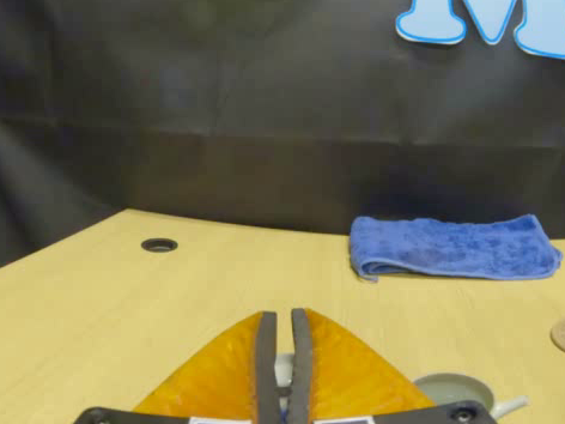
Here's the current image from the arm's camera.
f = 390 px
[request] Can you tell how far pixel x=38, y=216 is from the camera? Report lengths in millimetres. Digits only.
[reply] 711
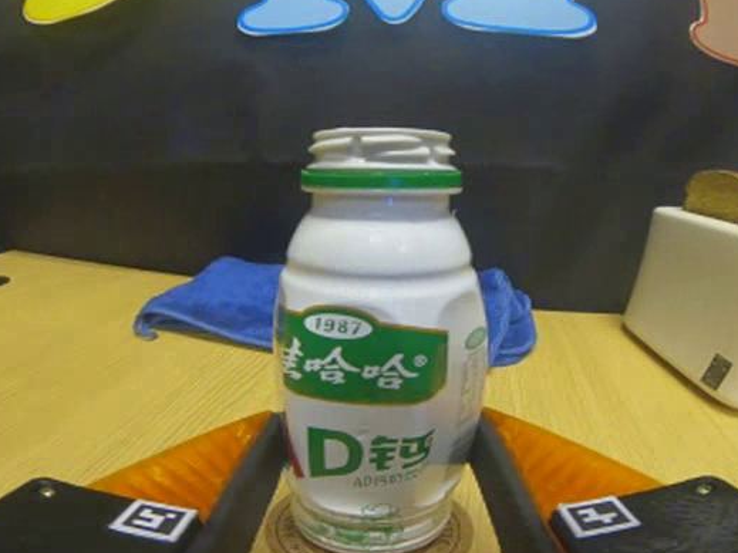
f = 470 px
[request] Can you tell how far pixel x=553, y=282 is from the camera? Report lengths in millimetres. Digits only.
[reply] 451
